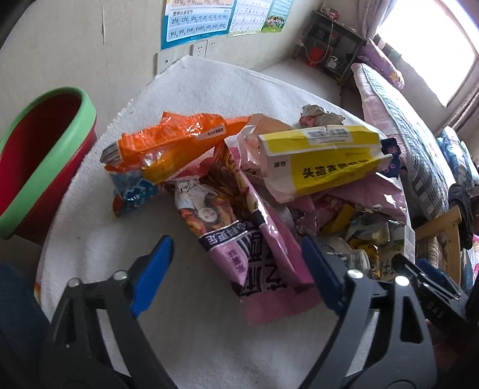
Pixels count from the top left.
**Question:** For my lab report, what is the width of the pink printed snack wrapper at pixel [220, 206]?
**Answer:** around 44 millimeters

